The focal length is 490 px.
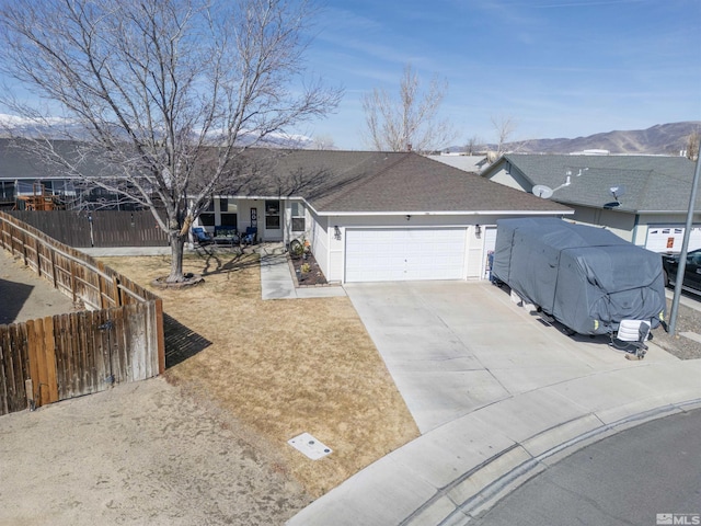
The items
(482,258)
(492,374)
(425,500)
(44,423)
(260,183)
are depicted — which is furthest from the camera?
(260,183)

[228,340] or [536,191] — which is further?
[536,191]

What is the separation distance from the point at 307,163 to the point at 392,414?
17268 mm

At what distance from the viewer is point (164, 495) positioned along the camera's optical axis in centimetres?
610

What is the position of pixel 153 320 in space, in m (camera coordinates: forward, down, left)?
(8.98, 1.06, 3.63)

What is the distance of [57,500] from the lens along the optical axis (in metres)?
5.92

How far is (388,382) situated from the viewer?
366 inches

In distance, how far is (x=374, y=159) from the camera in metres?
23.6

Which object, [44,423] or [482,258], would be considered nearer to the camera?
[44,423]

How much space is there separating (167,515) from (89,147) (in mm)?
11667

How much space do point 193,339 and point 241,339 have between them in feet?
3.53

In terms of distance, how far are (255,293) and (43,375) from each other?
7272 mm

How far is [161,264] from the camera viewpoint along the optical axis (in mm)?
18266

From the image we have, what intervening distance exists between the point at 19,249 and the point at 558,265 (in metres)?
18.3

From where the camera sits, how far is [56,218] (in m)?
20.8

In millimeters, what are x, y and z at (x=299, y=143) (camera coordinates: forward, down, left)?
(17578, -4335, 1841)

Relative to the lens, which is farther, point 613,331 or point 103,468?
point 613,331

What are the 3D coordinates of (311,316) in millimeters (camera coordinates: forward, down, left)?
(12828, 1401, 1026)

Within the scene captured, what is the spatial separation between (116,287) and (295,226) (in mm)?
11650

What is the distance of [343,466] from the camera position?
685cm

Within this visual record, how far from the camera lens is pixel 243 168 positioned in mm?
21328

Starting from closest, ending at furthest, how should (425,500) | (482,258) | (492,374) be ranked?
1. (425,500)
2. (492,374)
3. (482,258)

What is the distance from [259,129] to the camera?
50.5 ft
